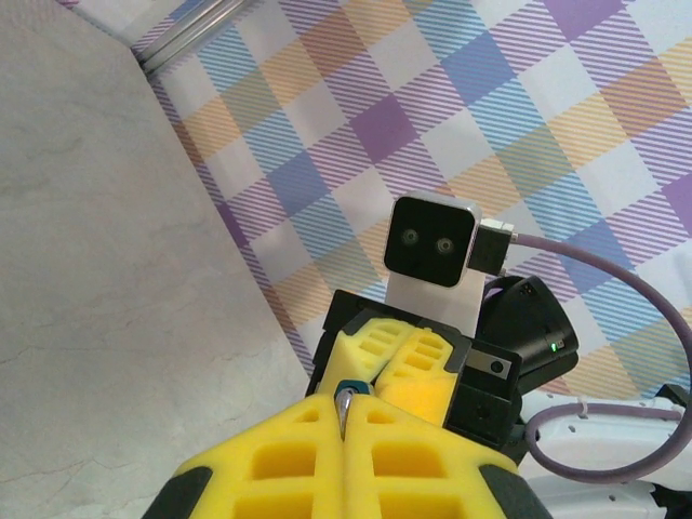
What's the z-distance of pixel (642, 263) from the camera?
roughly 65 centimetres

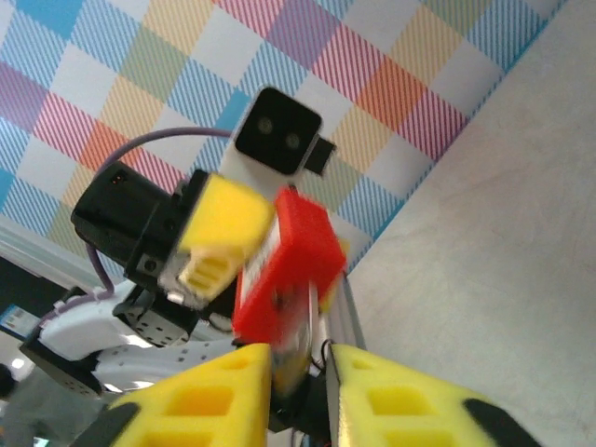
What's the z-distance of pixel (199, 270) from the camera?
roughly 15 centimetres

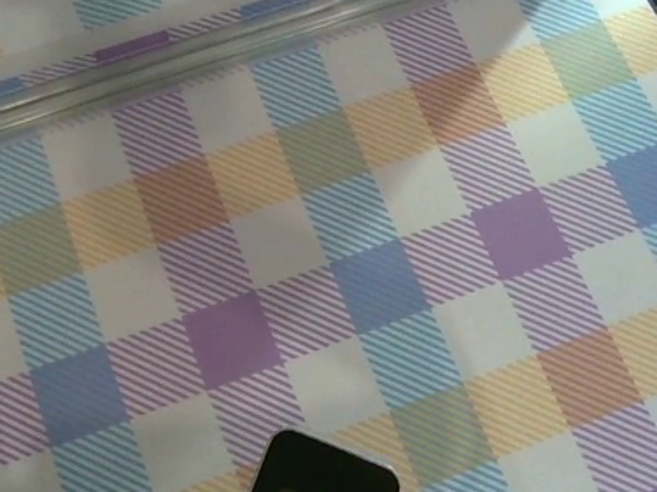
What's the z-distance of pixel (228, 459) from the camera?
roughly 71 centimetres

